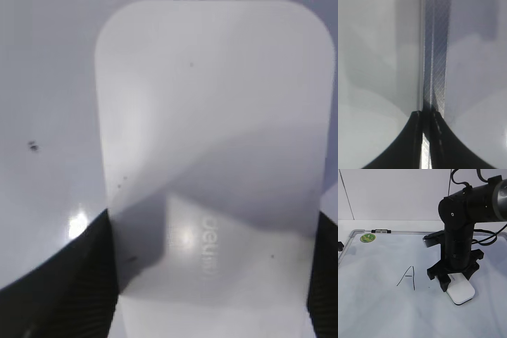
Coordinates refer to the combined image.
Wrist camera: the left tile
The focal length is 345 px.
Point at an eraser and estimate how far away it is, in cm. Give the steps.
Position in the image: (212, 141)
Edge pixels: (104, 169), (324, 169)
Size in the image = 324 - 104 = 220 px
Real size: about 6.0 cm
Distance from the camera = focal length * real size / size in the image = 345 * 6.0 / 220 = 9.4 cm
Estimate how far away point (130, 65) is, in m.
0.087
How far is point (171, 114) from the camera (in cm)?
9.0
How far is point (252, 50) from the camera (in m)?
0.085
